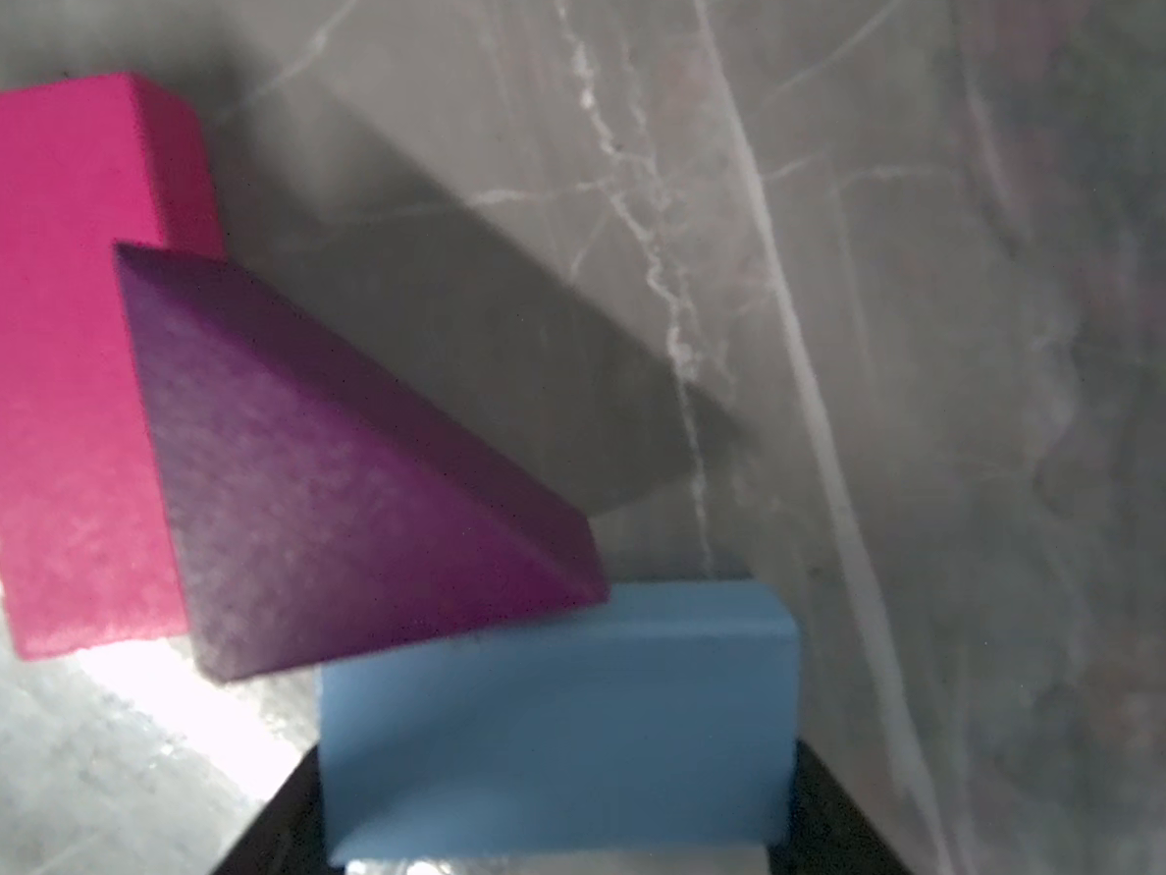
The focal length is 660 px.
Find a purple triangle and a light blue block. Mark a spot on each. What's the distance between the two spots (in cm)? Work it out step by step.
Purple triangle: at (342, 558), depth ≈ 6.2 cm
Light blue block: at (590, 730), depth ≈ 7.9 cm
Gap in the image plane ≈ 3.4 cm
Depth gap = 7.9 − 6.2 = 1.7 cm
Total distance = √(gap in the image plane² + depth gap²) = √(3.4² + 1.7²) = 3.8 cm
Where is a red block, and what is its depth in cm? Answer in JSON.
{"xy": [46, 174], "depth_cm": 7.0}
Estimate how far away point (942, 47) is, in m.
0.091
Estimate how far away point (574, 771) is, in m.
0.080
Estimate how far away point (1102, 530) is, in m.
0.100
